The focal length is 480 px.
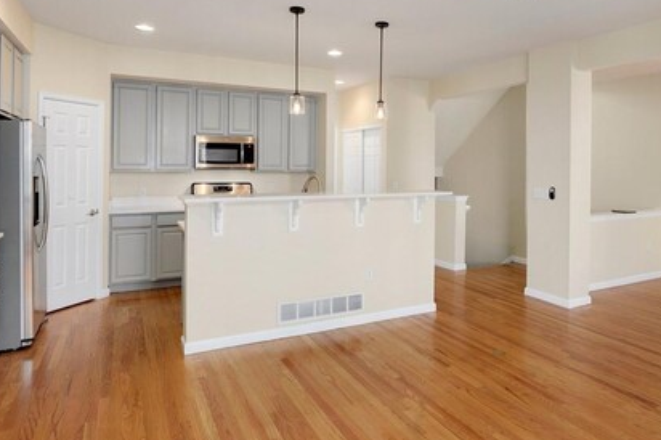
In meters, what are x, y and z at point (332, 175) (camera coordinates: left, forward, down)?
(-0.06, 6.53, -0.61)

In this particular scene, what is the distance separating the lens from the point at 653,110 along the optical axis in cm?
594

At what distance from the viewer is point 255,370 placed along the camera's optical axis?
3584 mm

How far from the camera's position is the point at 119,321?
475cm

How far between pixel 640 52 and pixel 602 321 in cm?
251

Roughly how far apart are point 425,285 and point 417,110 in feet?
10.1

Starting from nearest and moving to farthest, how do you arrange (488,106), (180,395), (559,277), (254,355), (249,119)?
(180,395), (254,355), (559,277), (249,119), (488,106)

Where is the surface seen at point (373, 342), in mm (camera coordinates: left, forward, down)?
(-367, 4007, 975)

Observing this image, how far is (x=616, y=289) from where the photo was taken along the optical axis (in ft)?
17.7

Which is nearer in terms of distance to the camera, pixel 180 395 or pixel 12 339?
pixel 180 395

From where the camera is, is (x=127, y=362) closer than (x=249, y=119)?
Yes

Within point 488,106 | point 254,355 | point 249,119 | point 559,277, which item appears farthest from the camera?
point 488,106

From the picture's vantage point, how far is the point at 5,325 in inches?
162

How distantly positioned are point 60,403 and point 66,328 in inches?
60.8

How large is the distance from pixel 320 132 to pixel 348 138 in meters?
1.31

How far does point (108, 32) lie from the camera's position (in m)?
4.88

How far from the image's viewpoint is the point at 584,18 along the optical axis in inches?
148

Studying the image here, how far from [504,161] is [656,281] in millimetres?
2881

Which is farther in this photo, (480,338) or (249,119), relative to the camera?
(249,119)

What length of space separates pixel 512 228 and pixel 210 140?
484cm

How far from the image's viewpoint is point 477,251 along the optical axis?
813 cm

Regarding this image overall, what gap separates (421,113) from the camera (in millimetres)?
6876

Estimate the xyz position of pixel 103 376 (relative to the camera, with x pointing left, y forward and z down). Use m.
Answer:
(1.46, 3.57, 1.01)
